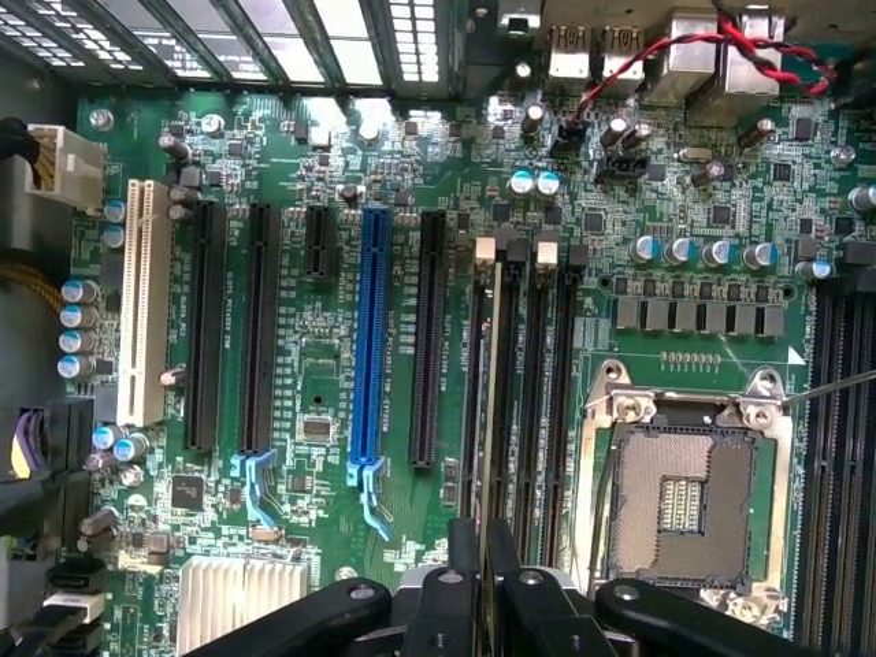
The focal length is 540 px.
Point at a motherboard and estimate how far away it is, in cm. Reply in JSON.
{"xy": [316, 397], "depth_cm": 19.9}
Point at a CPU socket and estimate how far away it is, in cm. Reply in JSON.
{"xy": [680, 494], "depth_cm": 19.5}
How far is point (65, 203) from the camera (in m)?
0.186
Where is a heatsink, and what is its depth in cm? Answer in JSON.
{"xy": [240, 596], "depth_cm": 19.5}
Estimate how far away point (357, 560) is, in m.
0.200
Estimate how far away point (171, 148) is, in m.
0.190
